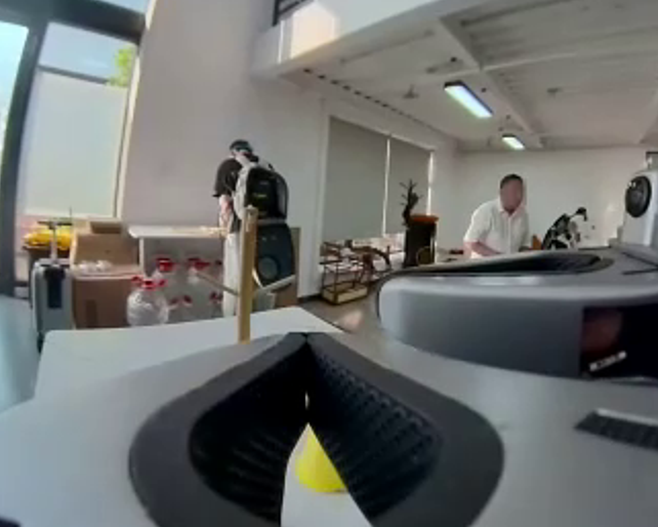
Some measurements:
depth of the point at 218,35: 241.2 centimeters
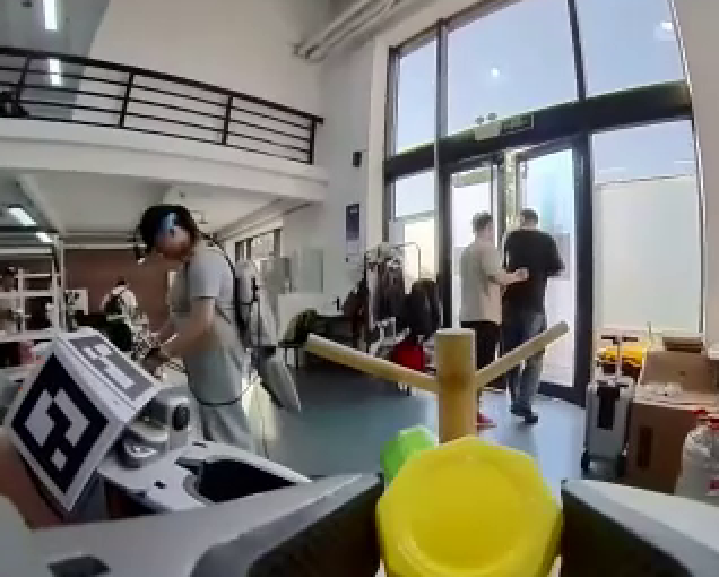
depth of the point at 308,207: 533.1 centimeters
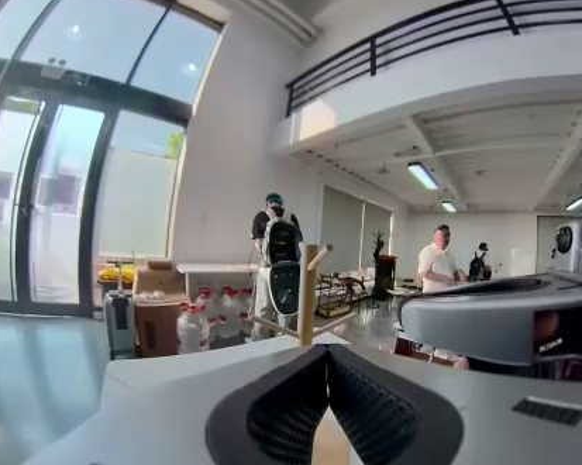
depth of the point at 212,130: 259.8 centimeters
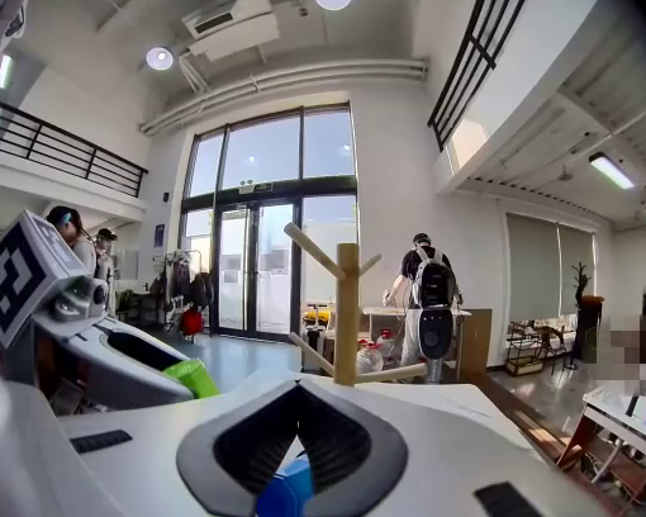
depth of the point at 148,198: 318.7 centimeters
